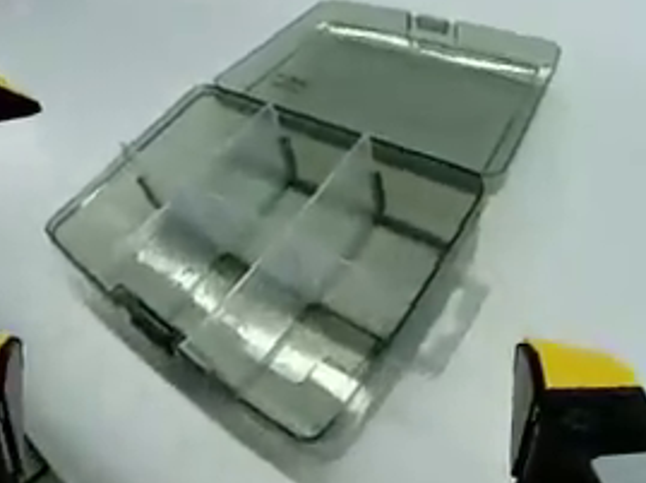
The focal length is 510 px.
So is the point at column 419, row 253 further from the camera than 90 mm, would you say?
yes
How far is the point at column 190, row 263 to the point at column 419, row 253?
approximately 106 mm
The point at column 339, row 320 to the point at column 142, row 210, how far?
approximately 121 mm
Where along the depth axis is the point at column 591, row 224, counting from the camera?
approximately 216 mm
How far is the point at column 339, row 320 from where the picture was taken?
approximately 216 mm
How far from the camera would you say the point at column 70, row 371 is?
approximately 219 mm
